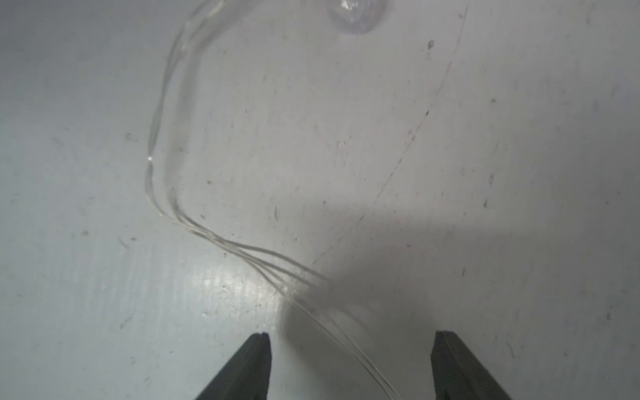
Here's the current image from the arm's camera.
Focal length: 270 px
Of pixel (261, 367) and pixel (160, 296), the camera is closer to pixel (261, 367).
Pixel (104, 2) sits 0.111 m from the camera.
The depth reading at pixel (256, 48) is 0.107 m.
